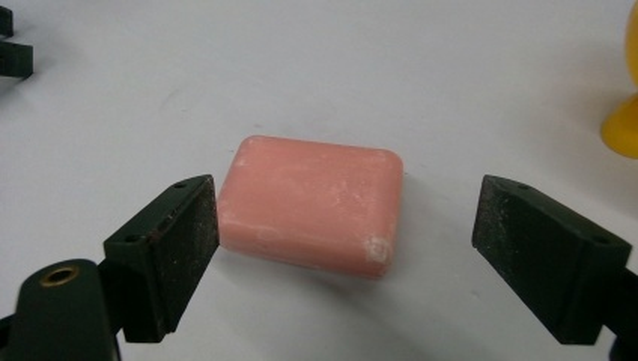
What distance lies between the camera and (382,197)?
0.431 ft

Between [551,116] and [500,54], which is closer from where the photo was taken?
[551,116]

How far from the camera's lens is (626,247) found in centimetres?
6.2

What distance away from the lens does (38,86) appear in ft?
0.796

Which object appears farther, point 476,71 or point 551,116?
point 476,71

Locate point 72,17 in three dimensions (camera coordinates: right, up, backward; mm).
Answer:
(-219, 147, -291)

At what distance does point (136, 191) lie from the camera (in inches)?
7.11

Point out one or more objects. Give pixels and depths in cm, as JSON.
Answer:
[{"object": "soap", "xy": [313, 199], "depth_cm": 13.3}]

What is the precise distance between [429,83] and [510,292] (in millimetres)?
124

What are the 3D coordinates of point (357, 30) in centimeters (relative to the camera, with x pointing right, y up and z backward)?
(2.8, 10.8, -23.2)

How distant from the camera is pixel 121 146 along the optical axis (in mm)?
200

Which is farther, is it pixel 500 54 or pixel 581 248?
pixel 500 54

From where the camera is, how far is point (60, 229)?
17.3cm

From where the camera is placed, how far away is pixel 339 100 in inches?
7.83

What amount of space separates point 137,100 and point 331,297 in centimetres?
18.5

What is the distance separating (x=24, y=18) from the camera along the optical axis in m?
0.297

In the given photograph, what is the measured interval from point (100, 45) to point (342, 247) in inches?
10.55
